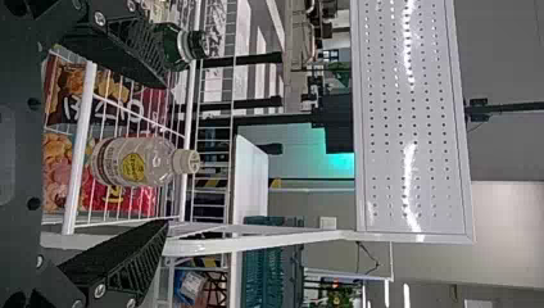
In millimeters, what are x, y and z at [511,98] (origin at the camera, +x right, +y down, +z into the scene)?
(1884, -438, 2211)

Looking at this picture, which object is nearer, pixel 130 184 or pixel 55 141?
pixel 130 184

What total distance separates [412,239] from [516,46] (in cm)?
271.7

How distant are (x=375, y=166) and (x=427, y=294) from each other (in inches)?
111.21

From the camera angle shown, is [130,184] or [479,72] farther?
[479,72]

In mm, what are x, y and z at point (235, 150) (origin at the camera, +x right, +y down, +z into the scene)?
(-179, -9, 1224)

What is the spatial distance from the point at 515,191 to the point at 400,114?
6.348 feet

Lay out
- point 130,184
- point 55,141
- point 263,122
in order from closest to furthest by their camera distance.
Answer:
point 130,184, point 55,141, point 263,122

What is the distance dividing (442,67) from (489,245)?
1866 millimetres

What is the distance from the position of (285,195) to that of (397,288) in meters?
1.583

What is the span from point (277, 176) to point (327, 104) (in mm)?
866

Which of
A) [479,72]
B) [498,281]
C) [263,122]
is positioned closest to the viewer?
[263,122]

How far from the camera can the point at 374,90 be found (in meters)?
0.505

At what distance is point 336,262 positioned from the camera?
1.968m

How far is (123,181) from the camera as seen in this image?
0.309 meters

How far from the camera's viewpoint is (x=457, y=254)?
72.22 inches

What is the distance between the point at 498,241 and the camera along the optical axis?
70.61 inches

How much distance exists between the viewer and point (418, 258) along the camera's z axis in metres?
1.881

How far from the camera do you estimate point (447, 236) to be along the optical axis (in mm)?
418

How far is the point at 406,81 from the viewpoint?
0.500 m

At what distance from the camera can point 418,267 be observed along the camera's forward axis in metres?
1.875

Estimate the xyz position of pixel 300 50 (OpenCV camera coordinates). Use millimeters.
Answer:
(630, -2610, 7108)

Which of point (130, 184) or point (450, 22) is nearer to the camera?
point (130, 184)
